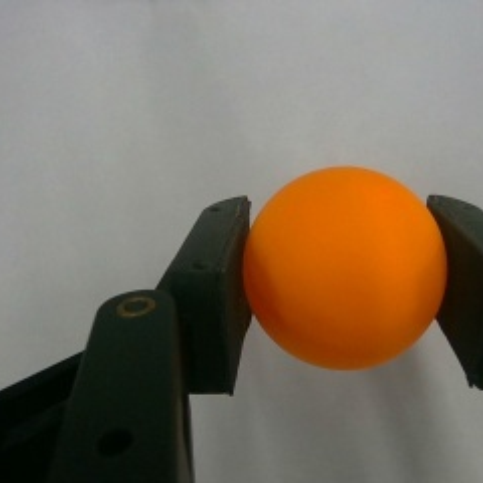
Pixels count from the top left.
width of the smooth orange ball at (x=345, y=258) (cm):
4.1
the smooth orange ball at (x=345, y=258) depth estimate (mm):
83
